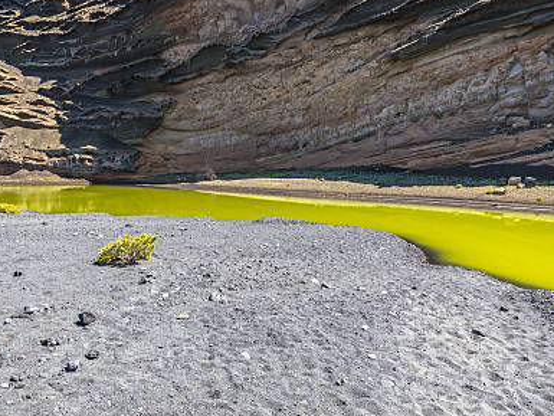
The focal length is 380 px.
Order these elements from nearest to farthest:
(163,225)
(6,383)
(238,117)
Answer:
1. (6,383)
2. (163,225)
3. (238,117)

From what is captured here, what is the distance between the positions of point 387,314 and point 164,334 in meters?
4.03

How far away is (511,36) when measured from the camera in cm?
3071

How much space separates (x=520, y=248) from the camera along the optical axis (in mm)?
13964

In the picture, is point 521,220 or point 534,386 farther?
point 521,220

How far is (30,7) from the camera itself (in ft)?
182

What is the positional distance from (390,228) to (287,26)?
29.6 metres

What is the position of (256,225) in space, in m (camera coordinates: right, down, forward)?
(-0.98, 0.79, 16.66)

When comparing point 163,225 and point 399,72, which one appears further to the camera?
point 399,72

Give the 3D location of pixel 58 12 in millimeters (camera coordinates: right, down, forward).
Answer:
(-32292, -28608, 54700)

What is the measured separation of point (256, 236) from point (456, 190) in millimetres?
18004

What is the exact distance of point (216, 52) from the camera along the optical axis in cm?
4320

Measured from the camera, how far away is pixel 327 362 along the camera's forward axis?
5339mm

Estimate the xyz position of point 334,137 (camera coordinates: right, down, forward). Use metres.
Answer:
(5.27, -6.72, 39.20)

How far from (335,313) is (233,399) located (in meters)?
3.27

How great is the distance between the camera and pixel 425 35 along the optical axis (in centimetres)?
3374

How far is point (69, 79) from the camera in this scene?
1936 inches

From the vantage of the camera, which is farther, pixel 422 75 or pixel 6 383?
pixel 422 75

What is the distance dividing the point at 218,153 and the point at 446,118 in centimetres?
2303

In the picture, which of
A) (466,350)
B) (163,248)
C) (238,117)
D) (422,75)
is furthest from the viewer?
(238,117)

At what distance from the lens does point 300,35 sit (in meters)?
40.4

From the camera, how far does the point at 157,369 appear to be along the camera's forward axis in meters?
4.70

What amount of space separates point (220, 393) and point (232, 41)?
44.7m
